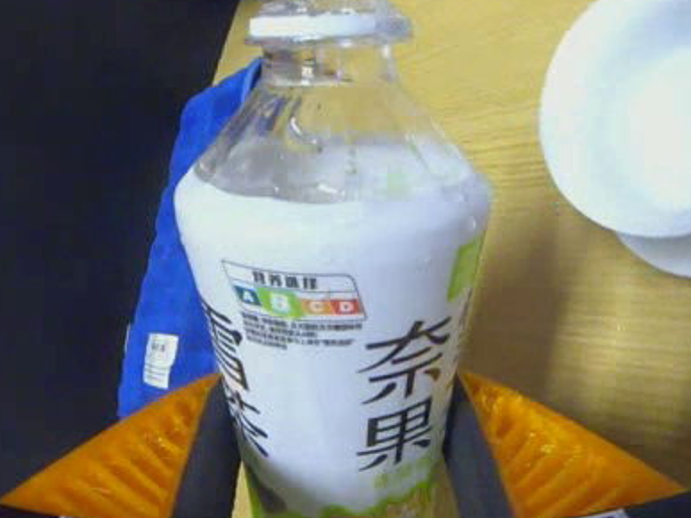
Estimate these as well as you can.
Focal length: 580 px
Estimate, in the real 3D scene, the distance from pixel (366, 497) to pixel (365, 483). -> approximately 0.7 centimetres
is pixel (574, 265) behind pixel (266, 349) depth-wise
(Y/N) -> Y
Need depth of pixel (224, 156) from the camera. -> approximately 9.3 centimetres
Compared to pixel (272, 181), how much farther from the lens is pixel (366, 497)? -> approximately 3.2 centimetres
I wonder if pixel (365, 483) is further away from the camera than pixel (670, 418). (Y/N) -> N
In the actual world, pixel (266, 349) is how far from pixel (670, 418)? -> approximately 13.8 centimetres
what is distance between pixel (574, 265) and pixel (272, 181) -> approximately 14.9 centimetres
